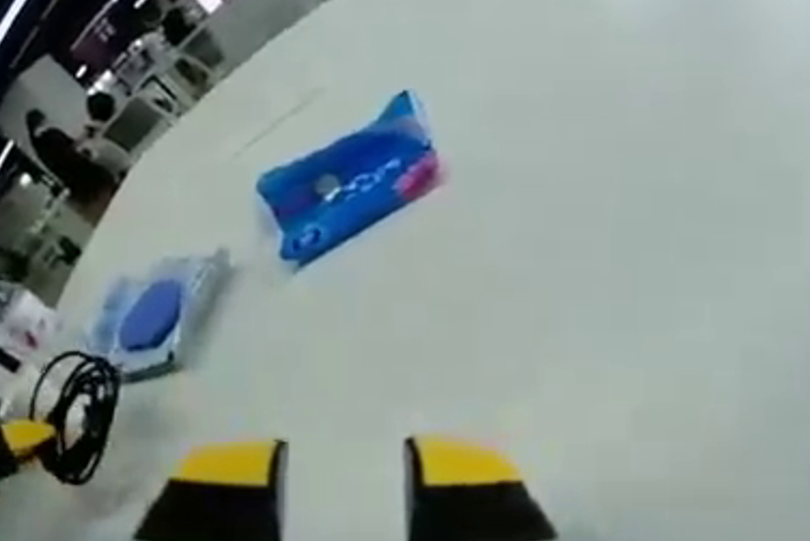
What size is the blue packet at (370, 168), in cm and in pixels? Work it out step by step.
Real span ≈ 12.9 cm
Opposite edges: (275, 225), (429, 134)
Apparent span = √((429 - 275)² + (225 - 134)²) = 179 px
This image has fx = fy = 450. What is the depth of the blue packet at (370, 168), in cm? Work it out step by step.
Distance = focal length · real span / apparent span = 450 · 12.9 / 179 = 32.4 cm
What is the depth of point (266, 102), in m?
0.659
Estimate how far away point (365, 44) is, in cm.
54.8
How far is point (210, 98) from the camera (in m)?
1.069
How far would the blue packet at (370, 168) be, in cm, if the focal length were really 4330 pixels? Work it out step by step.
Distance = focal length · real span / apparent span = 4330 · 12.9 / 179 = 312.1 cm
